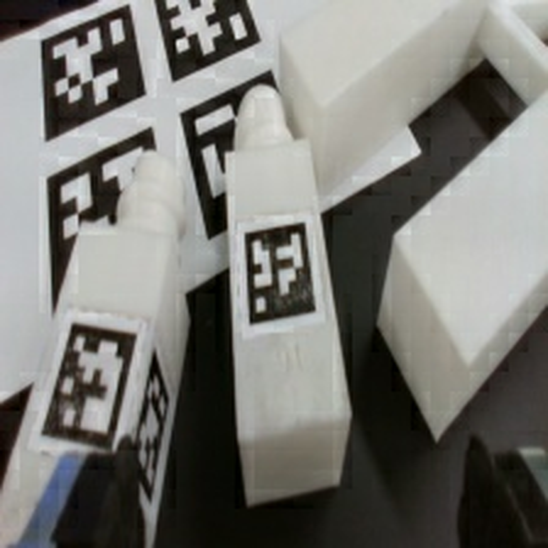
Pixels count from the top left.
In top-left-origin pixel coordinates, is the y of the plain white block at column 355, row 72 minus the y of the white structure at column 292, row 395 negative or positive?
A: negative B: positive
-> A
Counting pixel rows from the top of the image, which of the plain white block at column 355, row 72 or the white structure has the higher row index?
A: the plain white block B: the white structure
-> B
